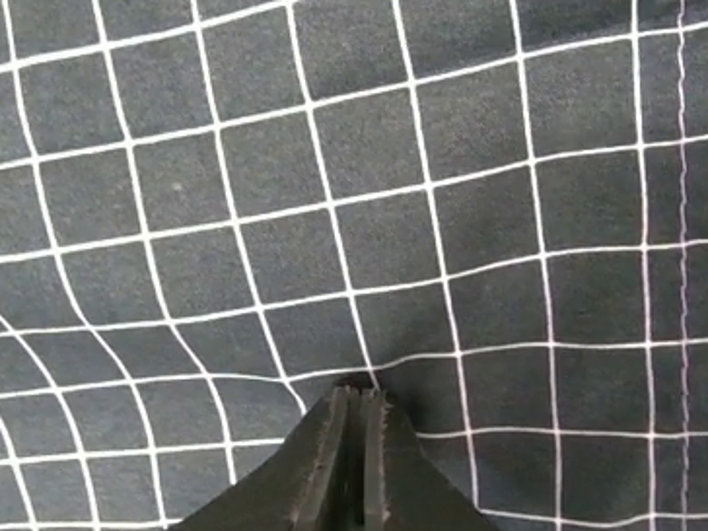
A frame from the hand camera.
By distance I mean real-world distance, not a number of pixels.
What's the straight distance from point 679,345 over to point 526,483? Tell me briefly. Roughly 1.5 inches in a straight line.
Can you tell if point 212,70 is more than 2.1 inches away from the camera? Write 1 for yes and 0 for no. 1
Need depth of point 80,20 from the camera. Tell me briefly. Depth: 5.2 inches.
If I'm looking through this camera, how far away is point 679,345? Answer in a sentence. I'd estimate 4.8 inches.
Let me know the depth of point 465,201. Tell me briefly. 4.9 inches from the camera.
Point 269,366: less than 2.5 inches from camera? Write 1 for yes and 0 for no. 0
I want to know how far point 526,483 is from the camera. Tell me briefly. Roughly 5.4 inches.
